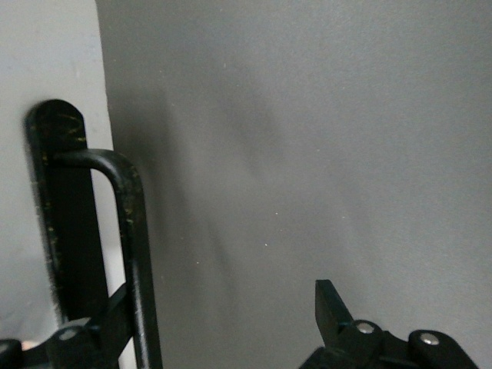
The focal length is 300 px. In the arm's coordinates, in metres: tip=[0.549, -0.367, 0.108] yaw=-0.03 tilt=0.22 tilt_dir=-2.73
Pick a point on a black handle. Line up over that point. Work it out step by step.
Black handle: pixel (131, 254)
Where the gripper would land: (263, 230)
Gap right in the picture ~ -0.032 m
Gap up in the picture ~ 0.041 m (measured parallel to the ground, though from here the point appears below the landing spot)
Picture right, in the arm's axes = (cos(yaw), sin(yaw)) = (cos(-0.03), sin(-0.03)) = (1.000, -0.030)
Picture up, in the arm's axes = (-sin(yaw), cos(yaw)) = (0.030, 1.000)
Move = gap right * picture right + gap up * picture up = -0.032 * (1.000, -0.030) + 0.041 * (0.030, 1.000) = (-0.031, 0.042) m
New position = tip + move = (0.549, -0.367) + (-0.031, 0.042) = (0.518, -0.325) m
Distance to move = sqrt((-0.031)**2 + 0.042**2) = 0.052 m
Lined up before the move (within 0.02 m)? 0.052 >= 0.02, so no
